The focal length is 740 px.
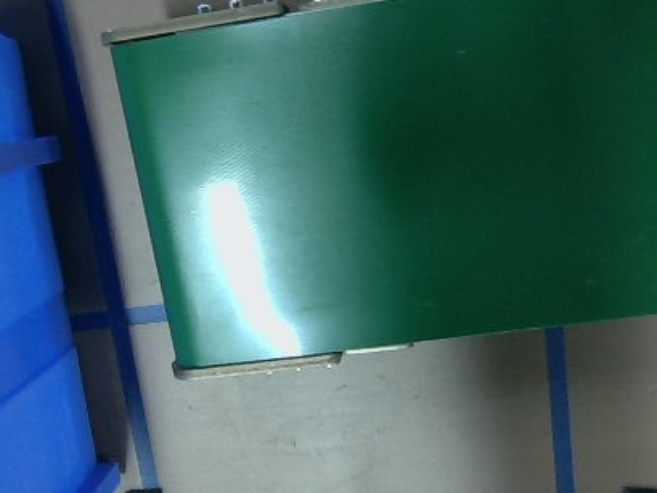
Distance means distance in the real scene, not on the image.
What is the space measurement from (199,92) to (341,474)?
0.774ft

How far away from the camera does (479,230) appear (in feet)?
1.066

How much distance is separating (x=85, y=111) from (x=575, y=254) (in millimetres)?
260

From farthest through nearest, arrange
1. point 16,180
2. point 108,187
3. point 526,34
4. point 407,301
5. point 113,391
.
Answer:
point 113,391
point 108,187
point 16,180
point 407,301
point 526,34

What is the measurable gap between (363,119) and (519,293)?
10.3 centimetres

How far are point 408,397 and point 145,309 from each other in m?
0.156

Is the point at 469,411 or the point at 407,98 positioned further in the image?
the point at 469,411

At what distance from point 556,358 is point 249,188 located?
19.7 centimetres

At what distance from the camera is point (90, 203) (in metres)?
0.410

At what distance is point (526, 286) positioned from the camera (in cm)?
32.8

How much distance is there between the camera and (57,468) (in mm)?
388

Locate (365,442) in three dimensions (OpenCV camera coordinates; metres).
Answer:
(0.021, 0.112, 0.427)

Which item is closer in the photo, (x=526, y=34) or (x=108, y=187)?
(x=526, y=34)

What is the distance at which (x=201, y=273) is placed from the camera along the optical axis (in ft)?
1.116

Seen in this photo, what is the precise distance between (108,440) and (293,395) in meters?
0.114

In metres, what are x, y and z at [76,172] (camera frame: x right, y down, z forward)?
(-0.137, -0.040, 0.406)

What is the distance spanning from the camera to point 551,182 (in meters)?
0.318

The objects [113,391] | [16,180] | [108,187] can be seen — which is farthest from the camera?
[113,391]

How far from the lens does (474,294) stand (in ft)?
1.084

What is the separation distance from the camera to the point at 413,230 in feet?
1.074

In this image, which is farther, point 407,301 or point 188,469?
point 188,469

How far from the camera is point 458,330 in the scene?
334 millimetres

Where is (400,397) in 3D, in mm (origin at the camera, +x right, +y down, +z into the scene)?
(41, 85, 419)
